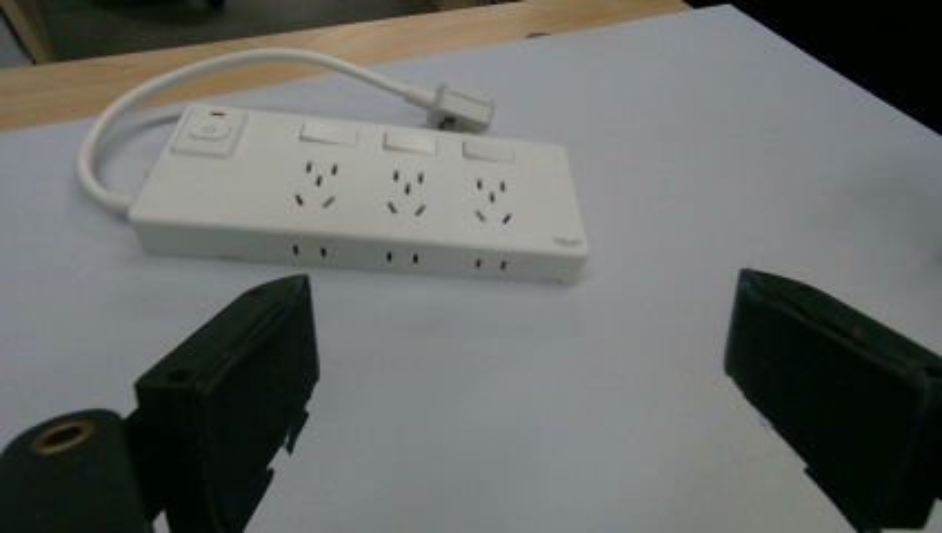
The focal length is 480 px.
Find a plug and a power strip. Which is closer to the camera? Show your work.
Plug: pixel (463, 107), depth ≈ 28.4 cm
Power strip: pixel (356, 209), depth ≈ 23.2 cm
Comparison: 23.2 < 28.4
Closer to the camera: power strip
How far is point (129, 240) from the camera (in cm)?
22.8
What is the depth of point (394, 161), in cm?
25.7
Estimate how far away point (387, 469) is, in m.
0.187
